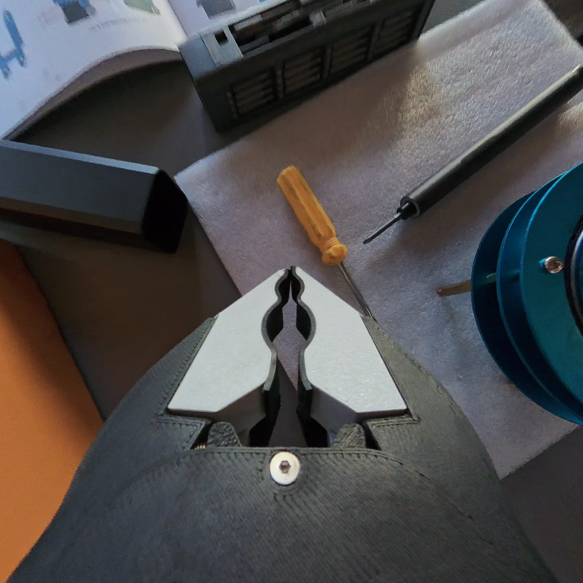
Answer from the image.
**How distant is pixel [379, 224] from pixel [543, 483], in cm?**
Approximately 19.1 centimetres.

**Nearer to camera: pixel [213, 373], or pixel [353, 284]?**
Pixel [213, 373].

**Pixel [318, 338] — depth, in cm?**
Approximately 8.6 centimetres.

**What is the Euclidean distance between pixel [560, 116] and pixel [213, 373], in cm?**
Approximately 28.7 centimetres.

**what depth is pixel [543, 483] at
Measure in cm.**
Approximately 15.3 centimetres.

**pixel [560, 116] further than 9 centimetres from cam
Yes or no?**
Yes.

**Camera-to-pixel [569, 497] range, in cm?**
Approximately 15.1 centimetres.

